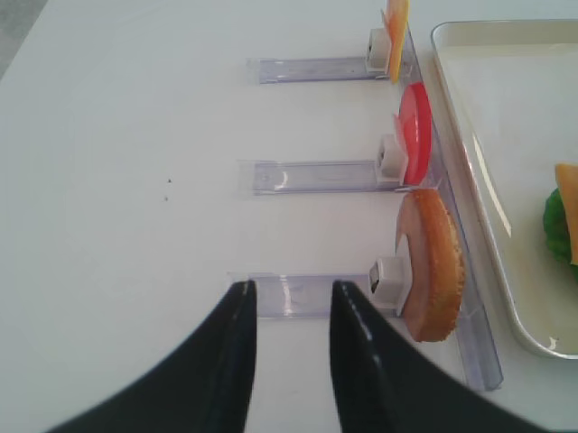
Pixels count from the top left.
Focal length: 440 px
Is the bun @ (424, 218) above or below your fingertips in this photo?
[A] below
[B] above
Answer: [B]
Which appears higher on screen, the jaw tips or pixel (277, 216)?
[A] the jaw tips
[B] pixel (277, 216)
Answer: [B]
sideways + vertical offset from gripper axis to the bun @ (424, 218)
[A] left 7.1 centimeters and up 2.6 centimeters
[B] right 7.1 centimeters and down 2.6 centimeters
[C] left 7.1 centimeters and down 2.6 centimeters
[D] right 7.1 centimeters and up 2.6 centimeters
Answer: [B]
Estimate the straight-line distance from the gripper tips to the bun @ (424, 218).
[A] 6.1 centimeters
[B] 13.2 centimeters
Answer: [B]
